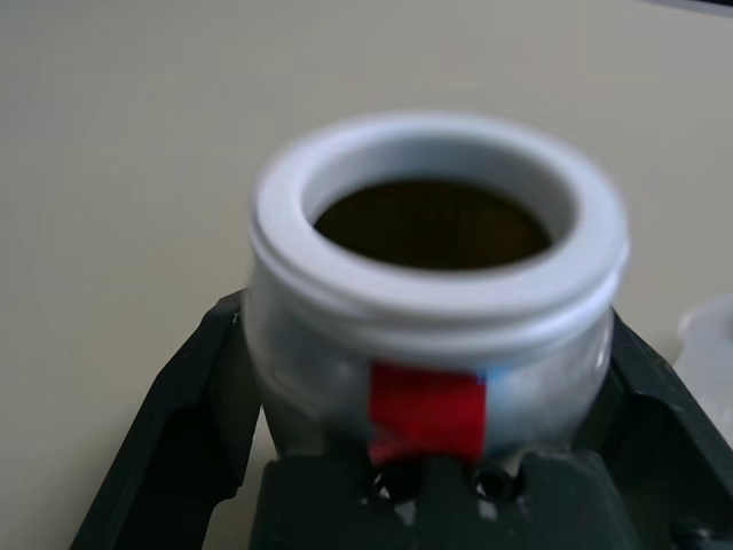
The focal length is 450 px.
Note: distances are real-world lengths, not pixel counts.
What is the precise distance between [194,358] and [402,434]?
4.4 centimetres

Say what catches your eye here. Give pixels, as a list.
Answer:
- bottle [435, 311]

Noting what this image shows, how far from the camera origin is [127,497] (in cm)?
6.3

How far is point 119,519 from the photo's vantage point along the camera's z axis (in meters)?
0.061

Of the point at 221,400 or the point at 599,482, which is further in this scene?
the point at 221,400

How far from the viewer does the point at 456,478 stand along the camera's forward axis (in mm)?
60

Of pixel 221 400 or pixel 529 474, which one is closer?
pixel 529 474

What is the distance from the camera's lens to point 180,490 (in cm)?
7.5

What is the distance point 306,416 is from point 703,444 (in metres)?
0.061

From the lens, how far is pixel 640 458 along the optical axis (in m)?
0.077

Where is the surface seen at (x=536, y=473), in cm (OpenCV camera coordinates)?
(2.3, 2.6, 6.0)

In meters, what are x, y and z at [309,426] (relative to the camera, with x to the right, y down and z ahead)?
(-0.009, 0.025, 0.075)

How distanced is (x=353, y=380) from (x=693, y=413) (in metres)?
0.055

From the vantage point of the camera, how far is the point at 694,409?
7.3 cm

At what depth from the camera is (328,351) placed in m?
0.072

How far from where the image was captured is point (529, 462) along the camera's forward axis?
61mm
